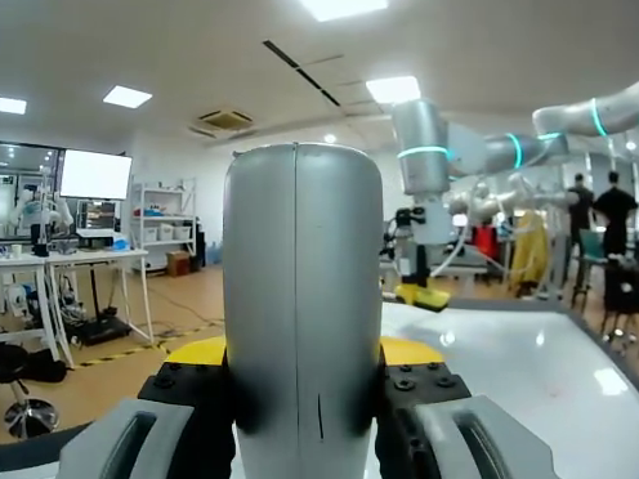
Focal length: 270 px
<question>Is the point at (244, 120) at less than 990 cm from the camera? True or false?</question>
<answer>true</answer>
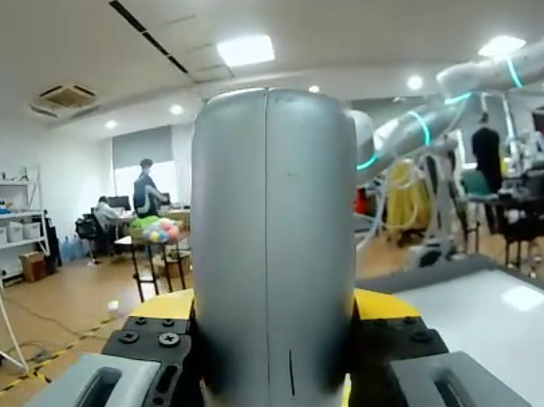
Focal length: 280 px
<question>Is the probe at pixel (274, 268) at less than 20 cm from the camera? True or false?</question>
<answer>true</answer>
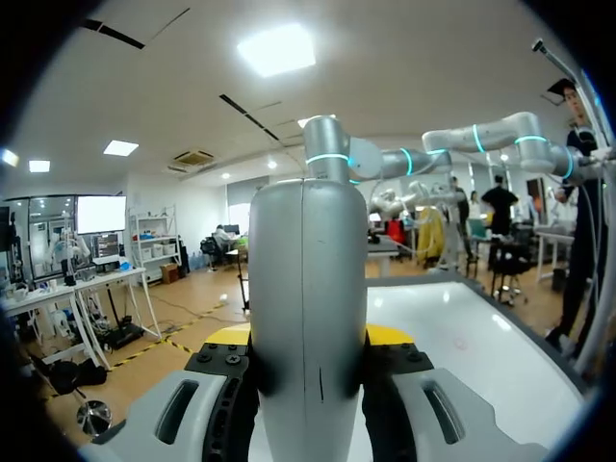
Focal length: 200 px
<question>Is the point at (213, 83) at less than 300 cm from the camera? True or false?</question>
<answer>true</answer>
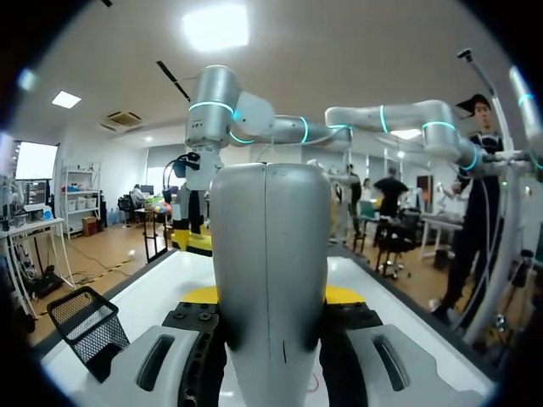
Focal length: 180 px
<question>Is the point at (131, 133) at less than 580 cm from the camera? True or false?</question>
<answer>true</answer>
